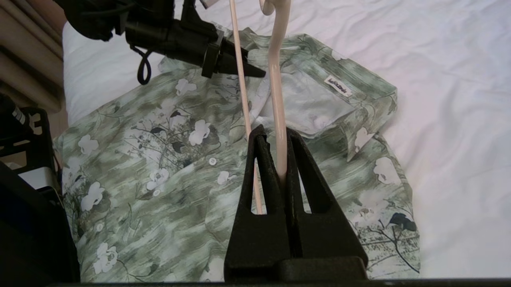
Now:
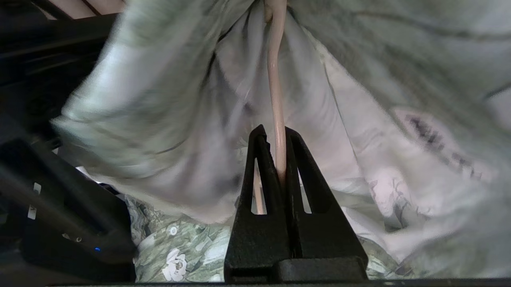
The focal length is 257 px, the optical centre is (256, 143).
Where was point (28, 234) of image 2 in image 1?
out of view
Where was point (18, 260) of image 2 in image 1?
out of view
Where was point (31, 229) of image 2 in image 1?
out of view
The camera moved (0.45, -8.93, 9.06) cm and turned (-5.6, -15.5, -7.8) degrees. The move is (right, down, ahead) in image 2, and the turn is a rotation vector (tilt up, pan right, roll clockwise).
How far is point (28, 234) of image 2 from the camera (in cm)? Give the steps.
Same point in image 1: out of view, so can't triangulate
Depth by eye: about 25.8 cm
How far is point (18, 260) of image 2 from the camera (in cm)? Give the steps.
Same point in image 1: out of view, so can't triangulate
Depth by eye: about 24.7 cm
